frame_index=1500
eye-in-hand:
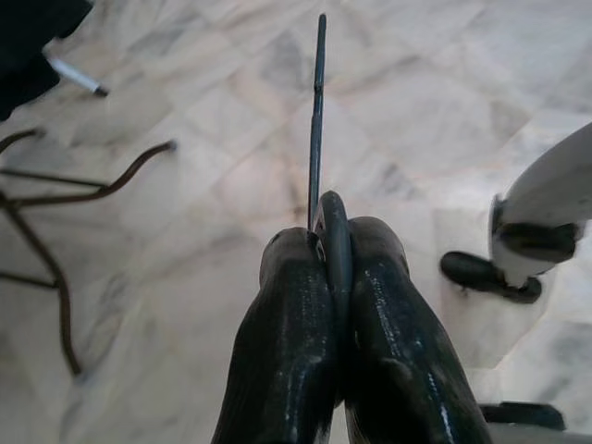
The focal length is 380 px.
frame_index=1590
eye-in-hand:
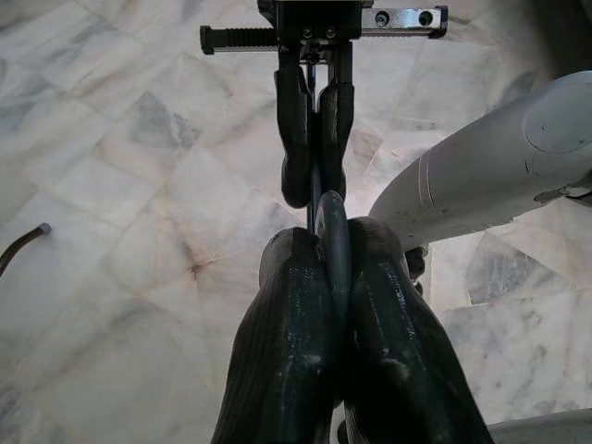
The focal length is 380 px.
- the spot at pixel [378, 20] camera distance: 7.3in
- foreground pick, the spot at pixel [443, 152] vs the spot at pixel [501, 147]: the spot at pixel [501, 147]
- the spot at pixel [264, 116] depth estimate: 42.1in
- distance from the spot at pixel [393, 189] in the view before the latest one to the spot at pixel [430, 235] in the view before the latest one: 5.5in
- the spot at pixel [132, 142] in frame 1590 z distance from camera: 41.8in
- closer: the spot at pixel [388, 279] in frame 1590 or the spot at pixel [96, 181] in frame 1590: the spot at pixel [388, 279] in frame 1590
